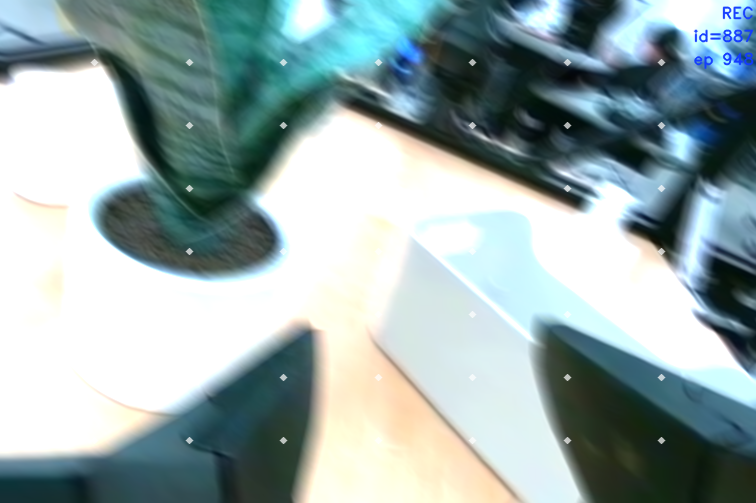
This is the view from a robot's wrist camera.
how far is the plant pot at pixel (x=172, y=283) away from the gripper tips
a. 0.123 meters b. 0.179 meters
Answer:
a.
